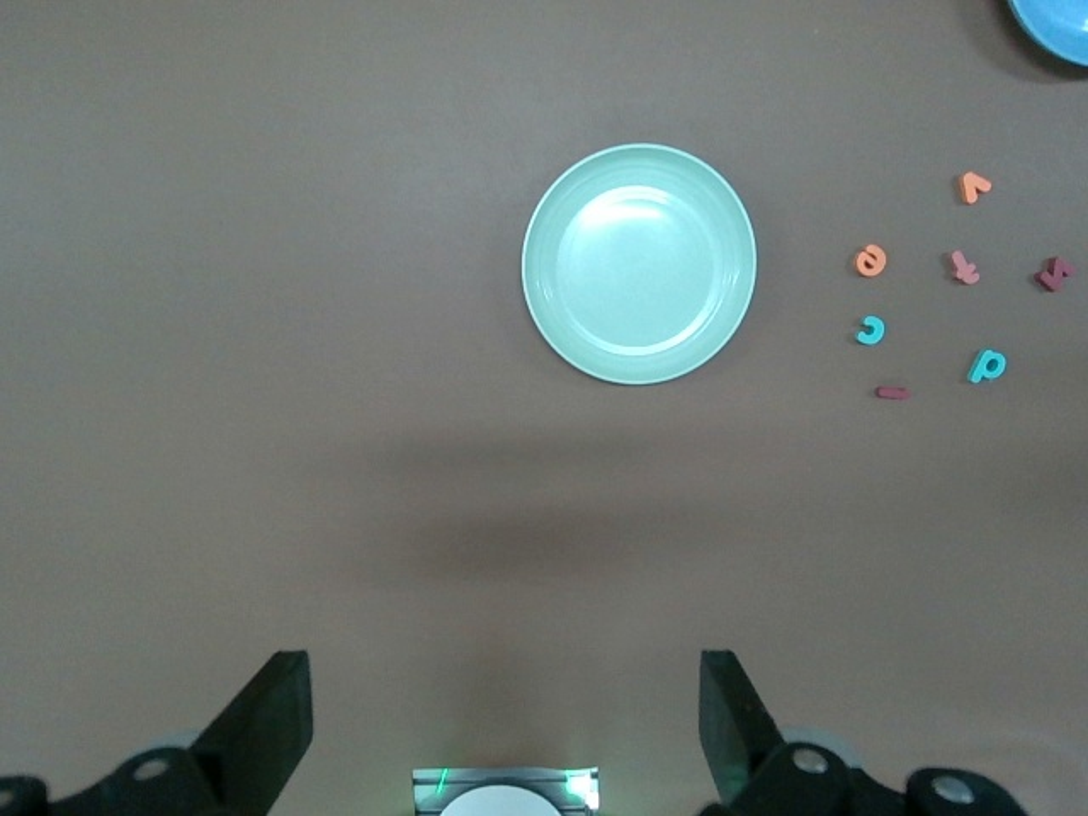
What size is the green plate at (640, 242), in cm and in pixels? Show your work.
Actual size ≈ 19.7 cm
Edge pixels: (639, 145), (639, 383)
Size in the image = 383 - 145 = 238 px
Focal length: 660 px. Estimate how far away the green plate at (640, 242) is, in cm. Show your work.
Depth = focal length × actual size / size in the image = 660 × 19.7 / 238 = 54.6 cm
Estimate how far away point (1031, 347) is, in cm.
59.3
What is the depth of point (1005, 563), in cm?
63.6
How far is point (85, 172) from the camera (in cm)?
55.5
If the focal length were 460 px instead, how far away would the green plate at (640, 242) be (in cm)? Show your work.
Depth = focal length × actual size / size in the image = 460 × 19.7 / 238 = 38.1 cm
